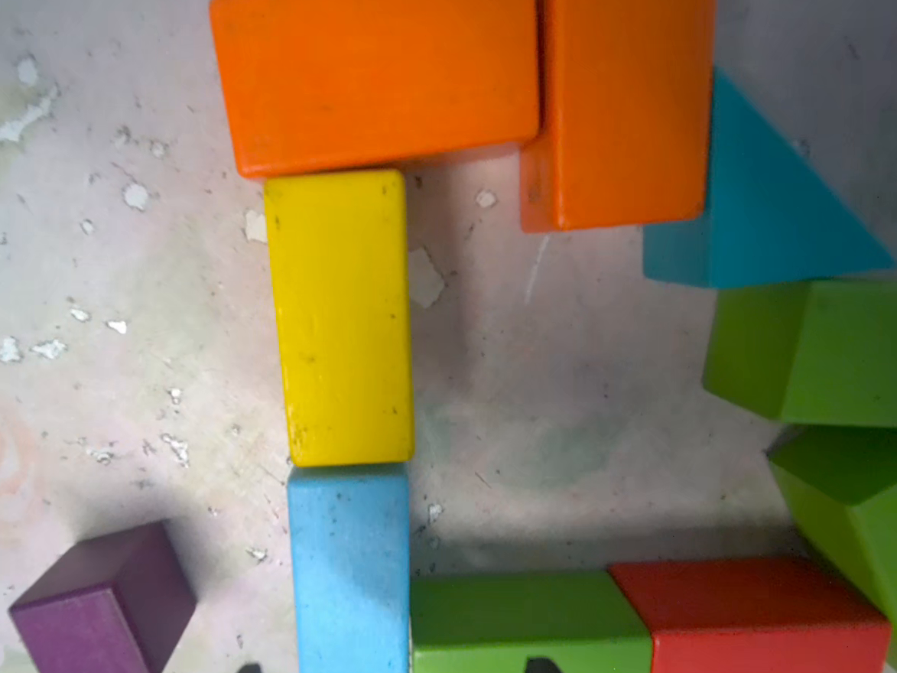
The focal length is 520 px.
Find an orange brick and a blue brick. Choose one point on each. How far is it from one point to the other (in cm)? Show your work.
Orange brick: pixel (374, 65), depth ~ 9.7 cm
Blue brick: pixel (351, 581), depth ~ 12.5 cm
Gap across the image ~ 10.0 cm
Depth gap = 12.5 - 9.7 = 2.8 cm
Distance = sqrt(gap across the image**2 + depth gap**2) = sqrt(10.0**2 + 2.8**2) = 10.4 cm
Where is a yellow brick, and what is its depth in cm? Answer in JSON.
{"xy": [341, 320], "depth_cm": 10.8}
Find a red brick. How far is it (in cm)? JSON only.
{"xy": [756, 641], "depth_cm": 12.9}
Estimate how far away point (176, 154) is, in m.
0.13
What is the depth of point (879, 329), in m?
0.11
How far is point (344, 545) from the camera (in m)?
0.12
